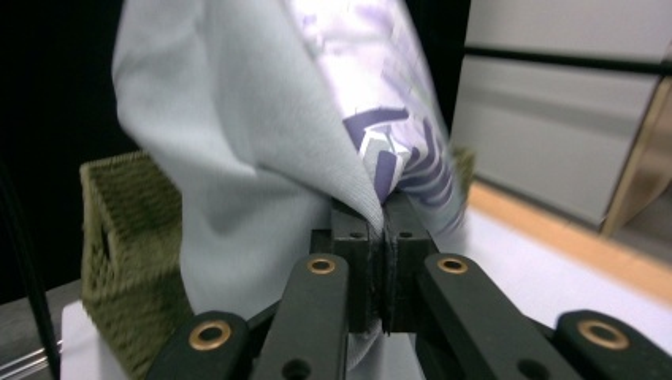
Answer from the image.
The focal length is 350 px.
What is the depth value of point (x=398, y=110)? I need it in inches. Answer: Approximately 4.1 in.
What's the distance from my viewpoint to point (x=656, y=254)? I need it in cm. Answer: Roughly 127.3 cm from the viewpoint.
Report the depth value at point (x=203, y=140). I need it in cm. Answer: Close to 11.6 cm.
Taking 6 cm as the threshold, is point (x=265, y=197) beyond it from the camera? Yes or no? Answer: Yes
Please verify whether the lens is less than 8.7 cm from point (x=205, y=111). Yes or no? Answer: No
